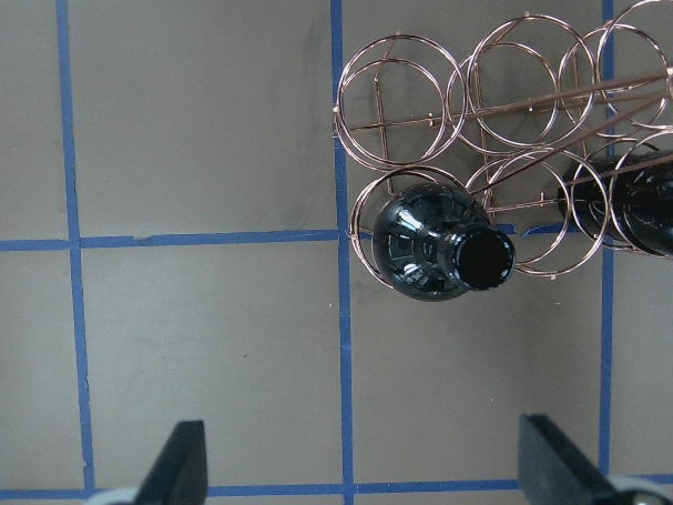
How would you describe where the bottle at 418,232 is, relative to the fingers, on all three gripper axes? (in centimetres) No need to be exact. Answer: 4 cm right, 5 cm up, 13 cm forward
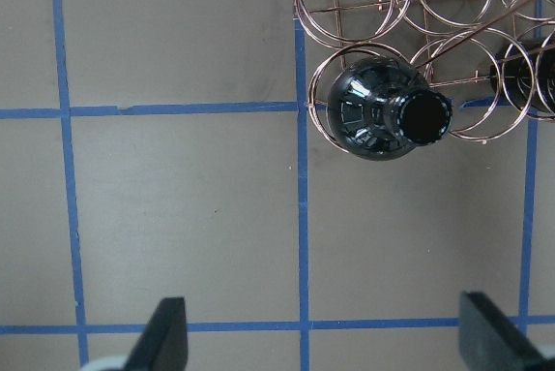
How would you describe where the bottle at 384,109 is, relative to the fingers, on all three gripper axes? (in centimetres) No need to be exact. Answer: 4 cm right, 7 cm up, 9 cm forward
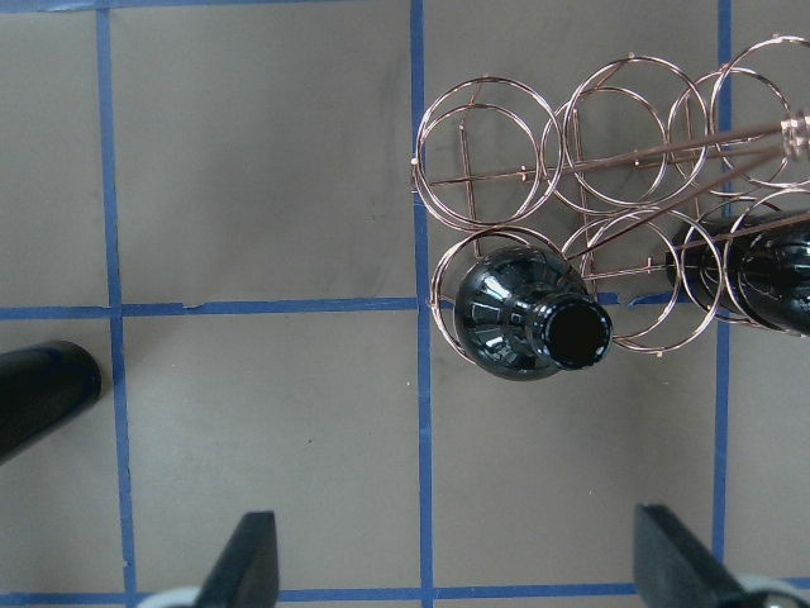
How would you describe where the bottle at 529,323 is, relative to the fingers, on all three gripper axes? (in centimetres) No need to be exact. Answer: 4 cm right, 4 cm up, 7 cm forward
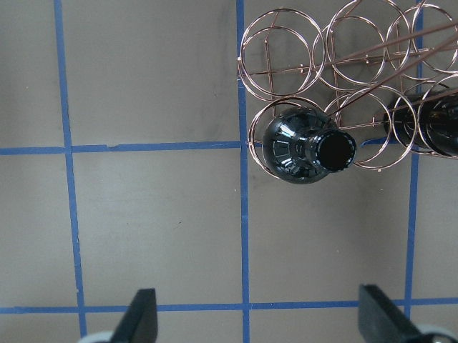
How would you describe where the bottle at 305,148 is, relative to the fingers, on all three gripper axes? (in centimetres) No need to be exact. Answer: 4 cm right, 7 cm up, 8 cm forward
